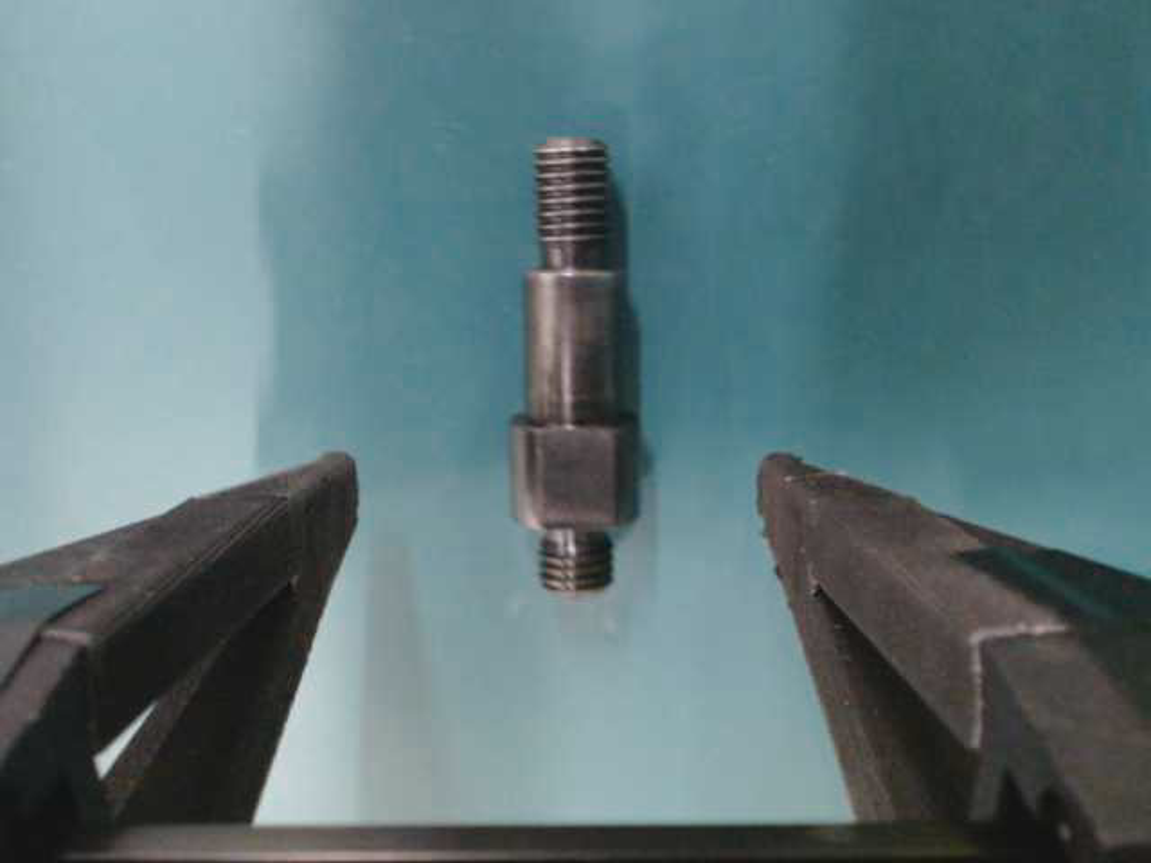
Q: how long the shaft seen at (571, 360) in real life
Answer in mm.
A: 57 millimeters
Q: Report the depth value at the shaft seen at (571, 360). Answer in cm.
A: 14.4 centimeters
